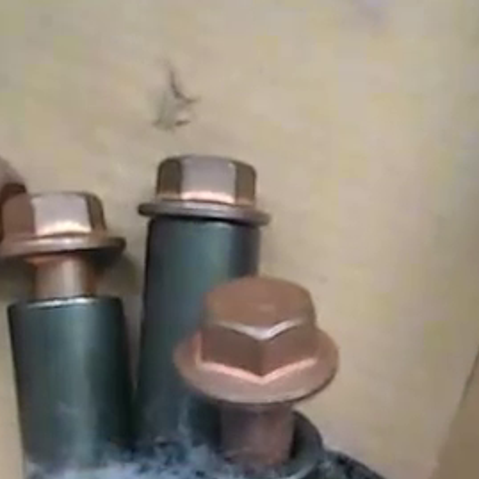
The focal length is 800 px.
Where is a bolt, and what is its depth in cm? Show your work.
Position in the image: (54, 230)
Opposite edges: (60, 193), (60, 298)
Span in the image = 298 − 193 = 105 px
Physical span ≈ 1.6 cm
Distance from the camera = focal length × physical span / span in the image = 800 × 1.6 / 105 = 12.2 cm
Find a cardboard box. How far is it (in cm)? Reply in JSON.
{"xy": [469, 84], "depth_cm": 13.5}
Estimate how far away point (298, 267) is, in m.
0.137
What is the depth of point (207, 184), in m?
0.123
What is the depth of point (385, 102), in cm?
13.5
